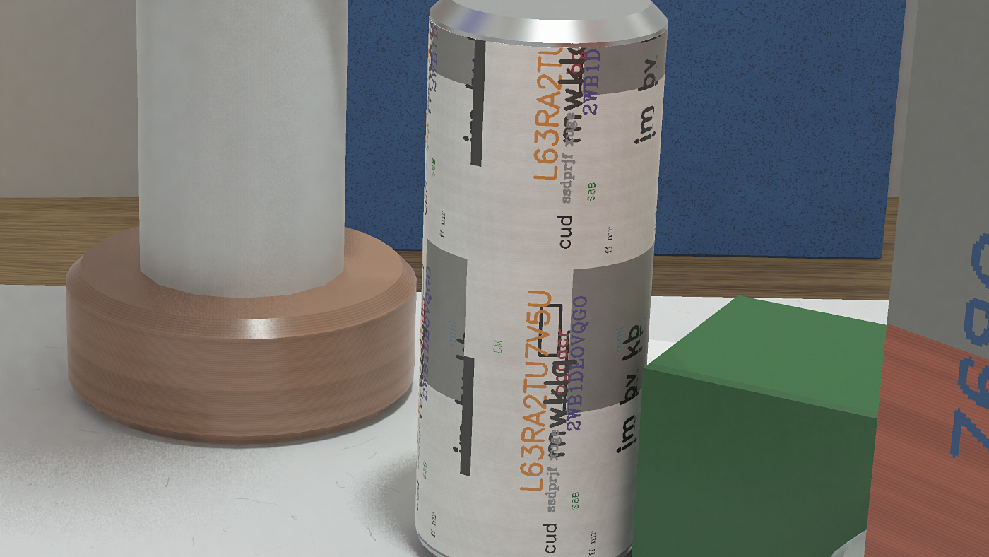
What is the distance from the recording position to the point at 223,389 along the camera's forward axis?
0.60m

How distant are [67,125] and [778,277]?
878 mm

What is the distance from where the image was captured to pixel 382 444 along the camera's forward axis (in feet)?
2.02

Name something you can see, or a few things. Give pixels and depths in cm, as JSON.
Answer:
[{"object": "cube", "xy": [759, 435], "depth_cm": 51.7}]

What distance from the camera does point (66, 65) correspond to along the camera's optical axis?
2813mm

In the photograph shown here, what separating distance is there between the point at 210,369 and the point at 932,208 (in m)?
0.36

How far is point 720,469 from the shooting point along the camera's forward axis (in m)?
0.52

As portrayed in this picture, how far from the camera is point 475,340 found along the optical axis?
0.52m

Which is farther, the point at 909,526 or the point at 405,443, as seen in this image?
the point at 405,443

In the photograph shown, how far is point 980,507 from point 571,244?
0.25 m

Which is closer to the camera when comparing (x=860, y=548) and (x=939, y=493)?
(x=939, y=493)

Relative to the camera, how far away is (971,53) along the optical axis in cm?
25.2

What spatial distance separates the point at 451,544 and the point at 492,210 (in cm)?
8.3

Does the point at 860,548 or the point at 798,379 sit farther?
the point at 798,379

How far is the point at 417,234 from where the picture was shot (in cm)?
271.1

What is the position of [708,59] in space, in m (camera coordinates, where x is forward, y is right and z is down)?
(2.659, 0.243, -0.249)

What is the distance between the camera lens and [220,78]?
0.60m

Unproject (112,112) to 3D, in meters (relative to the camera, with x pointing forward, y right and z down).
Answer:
(2.840, -0.464, -0.201)
